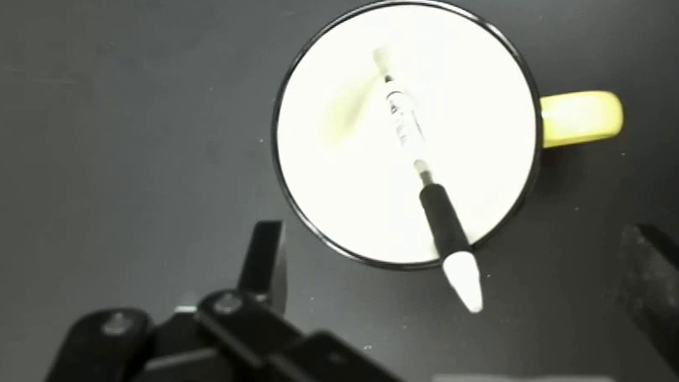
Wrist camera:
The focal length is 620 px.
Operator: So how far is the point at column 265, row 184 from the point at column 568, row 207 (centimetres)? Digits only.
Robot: 14.9
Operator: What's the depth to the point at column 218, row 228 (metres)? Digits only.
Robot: 0.328
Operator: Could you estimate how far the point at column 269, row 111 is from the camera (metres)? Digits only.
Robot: 0.321
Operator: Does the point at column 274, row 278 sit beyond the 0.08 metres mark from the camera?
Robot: yes
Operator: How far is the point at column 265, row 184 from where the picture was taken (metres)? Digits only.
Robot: 0.322
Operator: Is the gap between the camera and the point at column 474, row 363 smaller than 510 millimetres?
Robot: yes
